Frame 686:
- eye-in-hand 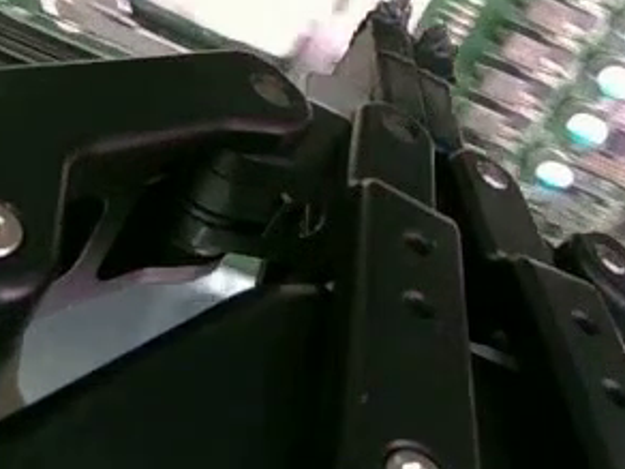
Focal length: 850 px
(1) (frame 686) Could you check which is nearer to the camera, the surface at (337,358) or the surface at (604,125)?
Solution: the surface at (337,358)
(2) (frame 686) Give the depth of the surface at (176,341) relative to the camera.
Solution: 7.7 centimeters
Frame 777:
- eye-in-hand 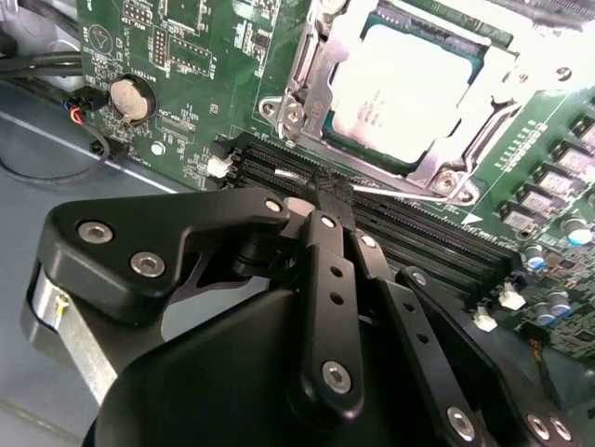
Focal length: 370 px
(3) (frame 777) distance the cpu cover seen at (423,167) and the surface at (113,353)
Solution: 12.9 centimeters
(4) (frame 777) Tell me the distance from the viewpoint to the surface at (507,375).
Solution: 8.8 centimeters
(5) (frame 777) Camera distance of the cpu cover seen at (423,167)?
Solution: 15.0 centimeters
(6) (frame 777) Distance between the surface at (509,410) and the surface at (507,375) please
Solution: 1.0 centimeters
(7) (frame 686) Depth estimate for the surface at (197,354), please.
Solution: 7.6 centimeters
